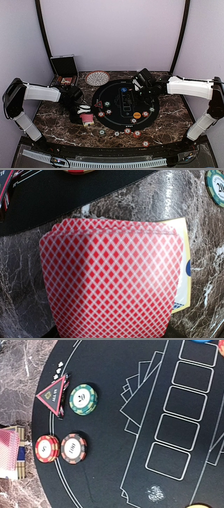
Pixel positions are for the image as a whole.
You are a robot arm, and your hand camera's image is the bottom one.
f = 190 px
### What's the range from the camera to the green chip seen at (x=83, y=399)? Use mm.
242 mm

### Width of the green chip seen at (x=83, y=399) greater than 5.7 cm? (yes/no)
no

